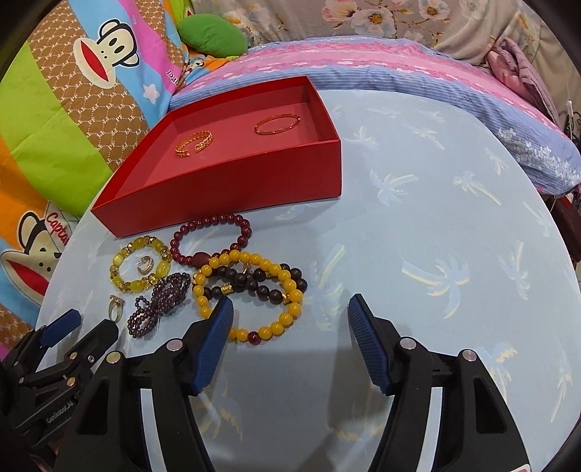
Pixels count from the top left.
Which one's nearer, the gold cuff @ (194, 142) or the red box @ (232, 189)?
The red box
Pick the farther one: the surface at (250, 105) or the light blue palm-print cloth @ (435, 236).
The surface at (250, 105)
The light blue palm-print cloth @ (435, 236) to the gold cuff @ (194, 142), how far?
0.322 m
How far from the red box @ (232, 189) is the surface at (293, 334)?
0.108 m
